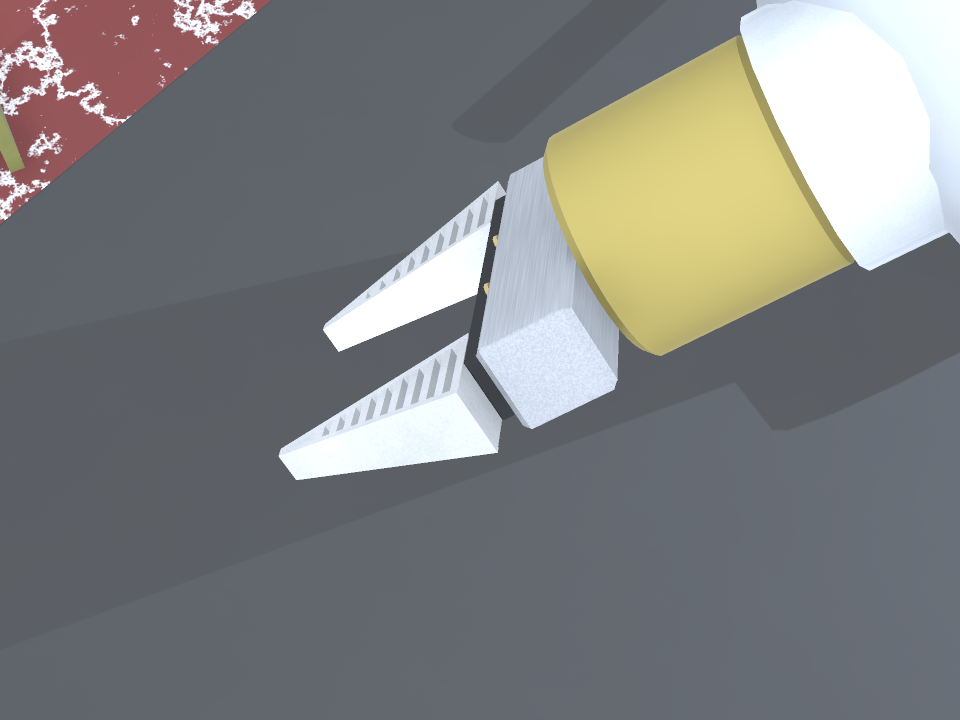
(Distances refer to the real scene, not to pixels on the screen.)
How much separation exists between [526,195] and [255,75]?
17.93 inches

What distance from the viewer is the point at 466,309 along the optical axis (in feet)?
3.046

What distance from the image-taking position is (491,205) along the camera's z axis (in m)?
0.593

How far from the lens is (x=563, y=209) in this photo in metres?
0.503

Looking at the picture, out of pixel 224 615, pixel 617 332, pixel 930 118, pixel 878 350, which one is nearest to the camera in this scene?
pixel 930 118

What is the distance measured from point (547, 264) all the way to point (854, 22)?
10.8 cm

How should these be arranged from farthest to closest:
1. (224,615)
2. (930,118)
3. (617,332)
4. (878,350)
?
(878,350) → (224,615) → (617,332) → (930,118)

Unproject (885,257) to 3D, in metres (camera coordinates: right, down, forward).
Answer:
(0.115, -0.029, 0.505)

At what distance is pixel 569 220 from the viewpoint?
0.502 m

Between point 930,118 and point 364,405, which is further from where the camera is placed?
point 364,405

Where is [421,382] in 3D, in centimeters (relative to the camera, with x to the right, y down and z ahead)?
(-1.7, 0.6, 51.1)

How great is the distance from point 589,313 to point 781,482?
1.380ft

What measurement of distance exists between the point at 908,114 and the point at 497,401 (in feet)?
0.446

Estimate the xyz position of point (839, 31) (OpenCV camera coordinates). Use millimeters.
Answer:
(96, -88, 475)

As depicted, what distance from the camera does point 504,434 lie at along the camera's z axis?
89.9cm

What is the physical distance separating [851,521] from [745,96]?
1.431 ft

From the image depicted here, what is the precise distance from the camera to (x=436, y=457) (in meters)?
0.500

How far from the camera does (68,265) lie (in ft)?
3.081

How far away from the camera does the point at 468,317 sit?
3.040ft

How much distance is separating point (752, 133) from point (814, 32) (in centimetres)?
3.1

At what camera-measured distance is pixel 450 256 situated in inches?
23.05

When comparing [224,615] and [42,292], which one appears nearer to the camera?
[224,615]
